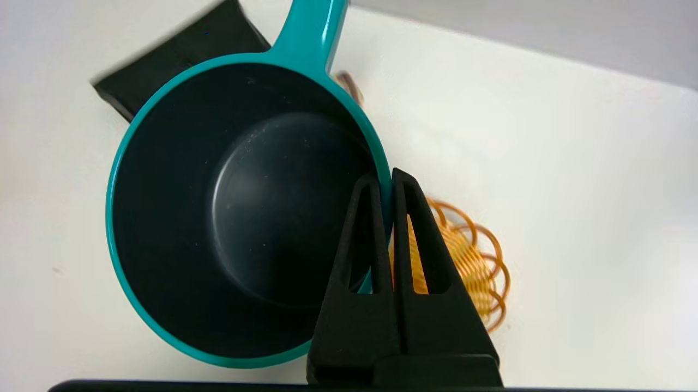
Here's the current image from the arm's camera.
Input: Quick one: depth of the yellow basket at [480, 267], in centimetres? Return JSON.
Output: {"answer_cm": 27}
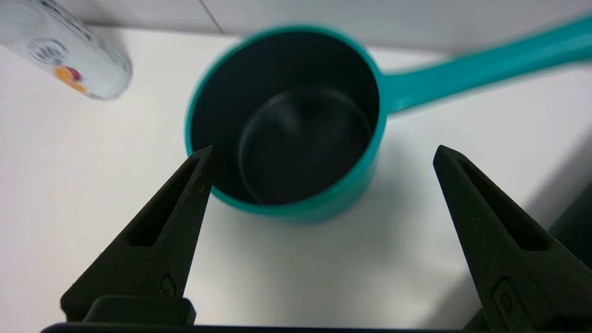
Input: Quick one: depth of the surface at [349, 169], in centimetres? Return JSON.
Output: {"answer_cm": 21}
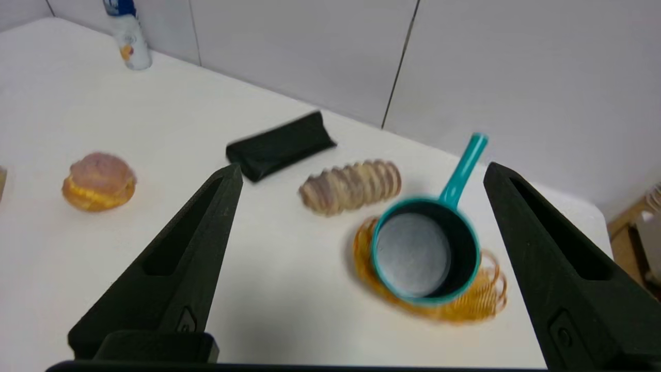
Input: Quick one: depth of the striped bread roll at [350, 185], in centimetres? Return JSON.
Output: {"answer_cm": 47}
